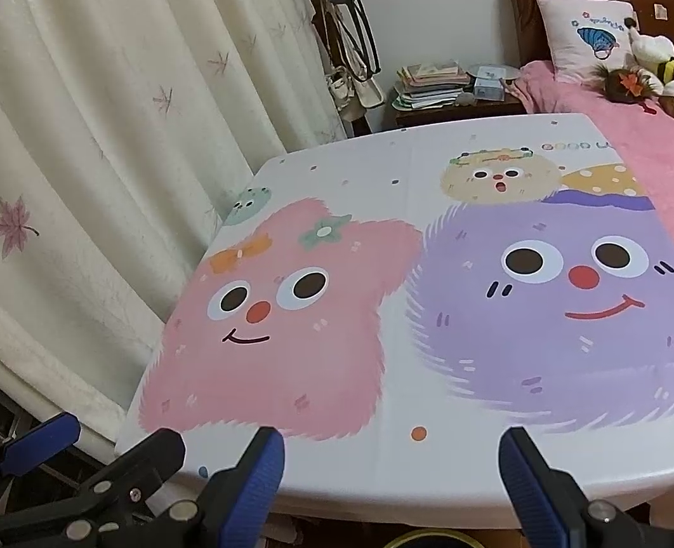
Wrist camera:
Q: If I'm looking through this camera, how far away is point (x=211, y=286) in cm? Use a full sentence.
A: The depth of point (x=211, y=286) is 53.8 centimetres.
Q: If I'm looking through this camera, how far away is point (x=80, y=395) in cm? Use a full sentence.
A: The depth of point (x=80, y=395) is 36.9 centimetres.
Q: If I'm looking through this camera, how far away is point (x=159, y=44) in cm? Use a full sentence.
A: The depth of point (x=159, y=44) is 51.2 centimetres.
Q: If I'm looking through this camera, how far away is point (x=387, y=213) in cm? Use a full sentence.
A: The depth of point (x=387, y=213) is 51.0 centimetres.
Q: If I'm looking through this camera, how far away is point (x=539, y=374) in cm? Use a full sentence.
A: The depth of point (x=539, y=374) is 27.5 centimetres.
